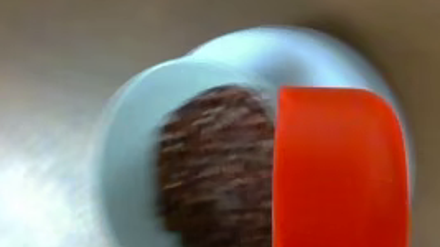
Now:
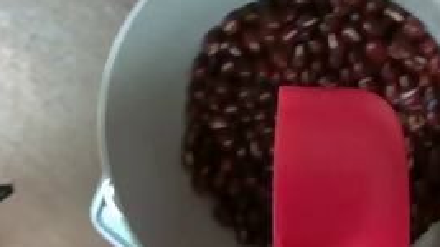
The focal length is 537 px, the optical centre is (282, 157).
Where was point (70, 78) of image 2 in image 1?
[90, 198]
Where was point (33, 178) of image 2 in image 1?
out of view
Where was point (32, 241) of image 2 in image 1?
out of view
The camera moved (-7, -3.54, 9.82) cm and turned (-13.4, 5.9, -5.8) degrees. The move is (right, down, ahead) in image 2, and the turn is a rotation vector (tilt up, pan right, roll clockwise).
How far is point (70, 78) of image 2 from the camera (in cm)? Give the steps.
In image 1: (90, 198)
Lens distortion: small
Without the rotation = (90, 198) rotated by (13.4, -5.9, 5.8) degrees = (25, 47)
Parallax in x = 25 - 70 = -45 px
Pixels from centre = 25 - 282 = -257 px
Depth = (focal length * move right - pixels from centre * move ahead) / parallax = (537 * (-7) - (-257) * 9.82) / (-45) = (-3759 - (-2523.74)) / (-45) = -1235.26 / (-45) = 27.5 cm
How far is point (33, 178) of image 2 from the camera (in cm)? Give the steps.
In image 1: out of view, so can't triangulate
Depth by eye ~ 30.3 cm
